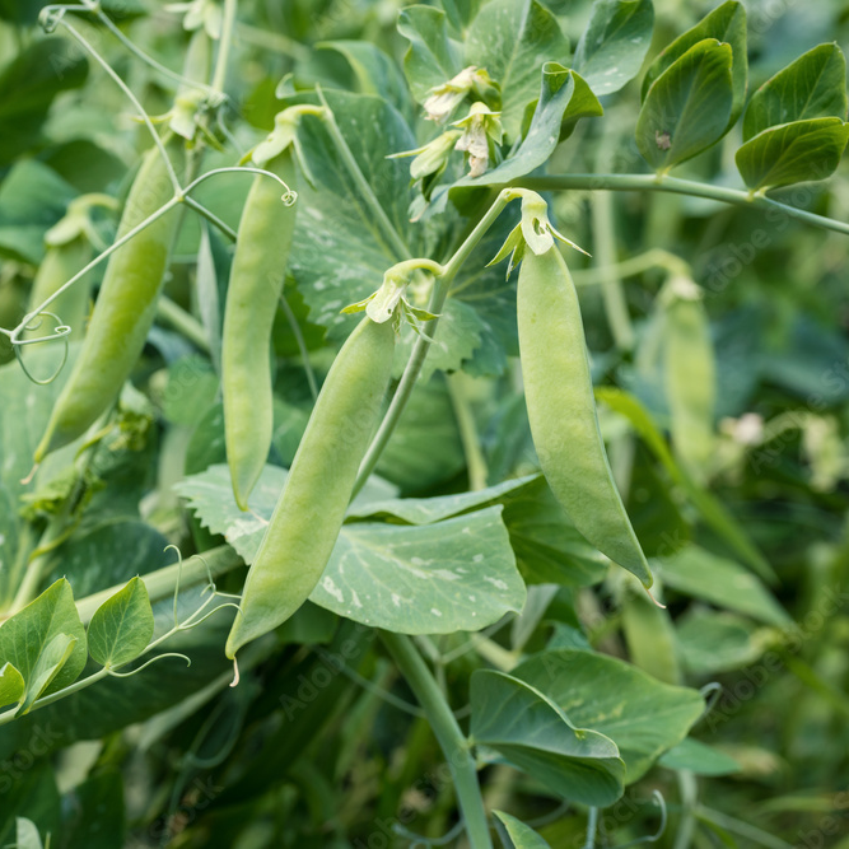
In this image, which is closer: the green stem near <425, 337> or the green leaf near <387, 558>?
the green stem
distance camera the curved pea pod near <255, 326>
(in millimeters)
249 mm
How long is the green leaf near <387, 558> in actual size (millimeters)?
73 mm
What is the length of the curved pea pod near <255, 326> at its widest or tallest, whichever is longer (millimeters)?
71 mm
